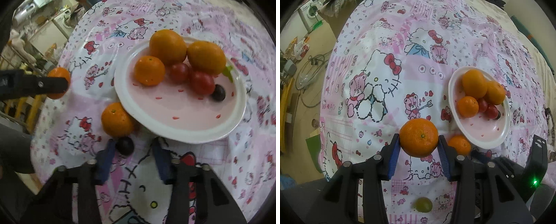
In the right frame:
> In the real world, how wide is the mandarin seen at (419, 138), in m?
0.041 metres.
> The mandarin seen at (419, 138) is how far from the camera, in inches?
3.9 inches.
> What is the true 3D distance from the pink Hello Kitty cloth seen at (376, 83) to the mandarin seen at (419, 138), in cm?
12.0 centimetres.
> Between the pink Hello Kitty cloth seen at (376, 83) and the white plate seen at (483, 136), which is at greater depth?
The white plate.
